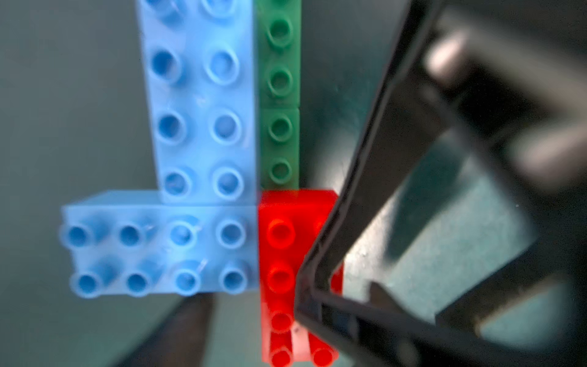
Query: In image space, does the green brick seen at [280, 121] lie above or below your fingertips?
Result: above
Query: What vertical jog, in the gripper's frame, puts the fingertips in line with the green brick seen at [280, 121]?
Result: up: 69mm
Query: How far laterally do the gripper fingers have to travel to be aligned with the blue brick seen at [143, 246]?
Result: left: 54mm
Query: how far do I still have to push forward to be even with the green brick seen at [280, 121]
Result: 24mm
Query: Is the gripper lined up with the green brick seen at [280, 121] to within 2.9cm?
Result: no
